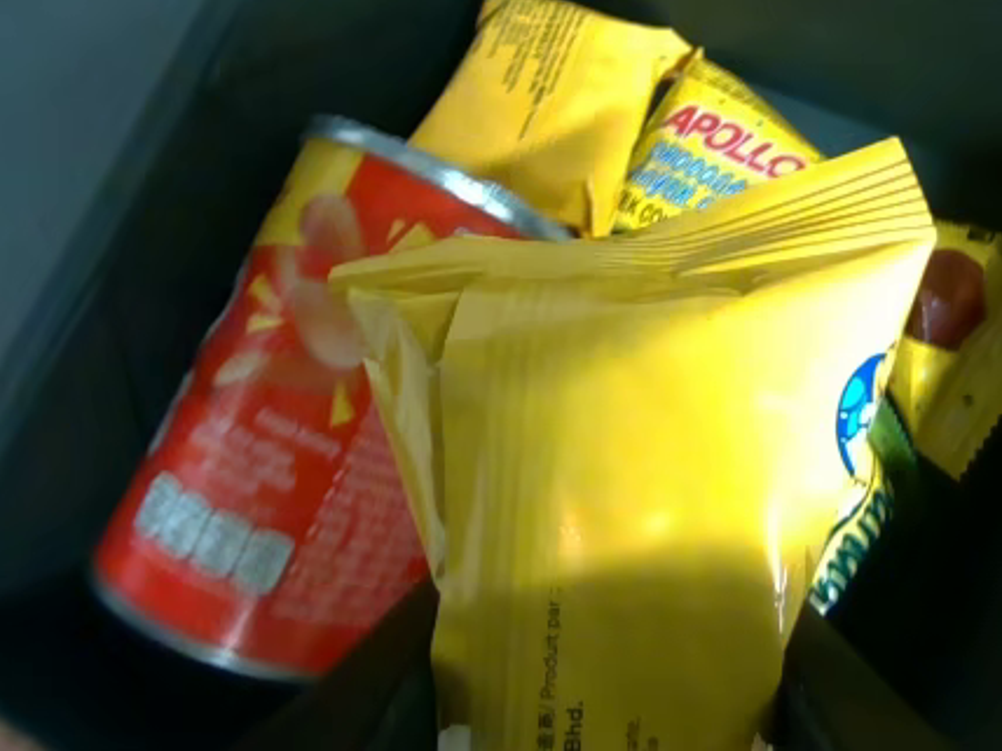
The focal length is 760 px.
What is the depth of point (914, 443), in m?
0.167
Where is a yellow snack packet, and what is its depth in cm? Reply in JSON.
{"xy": [539, 111], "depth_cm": 18.0}
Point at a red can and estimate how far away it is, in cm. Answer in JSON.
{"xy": [258, 560], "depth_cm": 13.8}
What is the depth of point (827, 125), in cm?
20.6
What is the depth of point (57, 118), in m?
0.146
